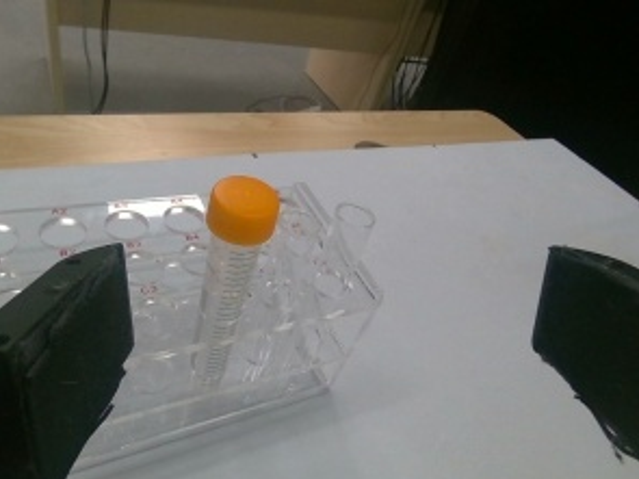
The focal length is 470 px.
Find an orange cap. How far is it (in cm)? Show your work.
Pixel: (243, 209)
Endpoints: (211, 202), (276, 219)
Apparent size = √((276 - 211)² + (219 - 202)²) = 67 px
Actual size ≈ 1.9 cm
Distance = focal length × actual size / apparent size = 470 × 1.9 / 67 = 13.3 cm
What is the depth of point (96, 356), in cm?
7.8
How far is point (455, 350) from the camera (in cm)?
28.3
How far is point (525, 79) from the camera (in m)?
1.190
